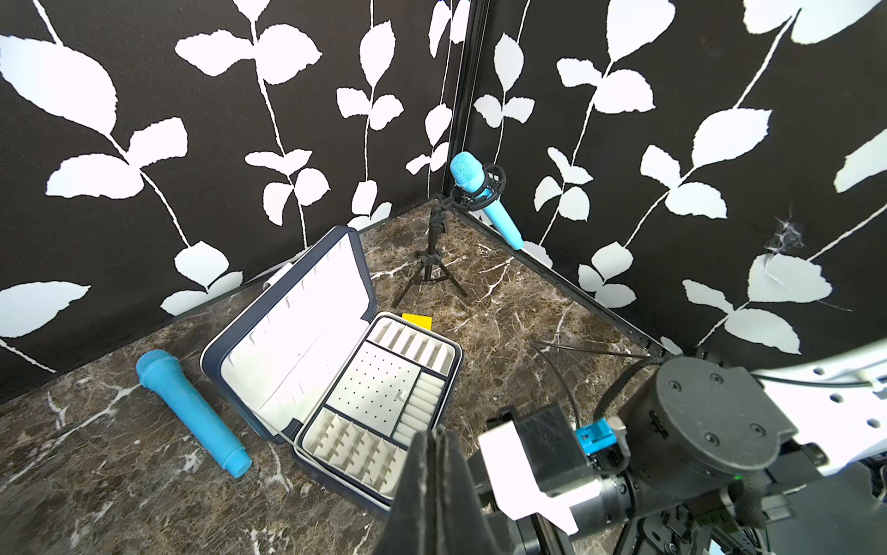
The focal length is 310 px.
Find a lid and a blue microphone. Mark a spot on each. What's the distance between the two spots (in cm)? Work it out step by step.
Lid: at (272, 361), depth: about 34.8 cm
Blue microphone: at (466, 170), depth: about 48.1 cm
Gap in the image plane: about 33.2 cm
Depth gap = 48.1 - 34.8 = 13.3 cm
Straight-line distance = sqrt(gap in the image plane^2 + depth gap^2) = sqrt(33.2^2 + 13.3^2) = 35.8 cm
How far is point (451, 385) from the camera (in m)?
0.461
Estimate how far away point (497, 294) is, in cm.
69.6
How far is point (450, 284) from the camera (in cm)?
69.6
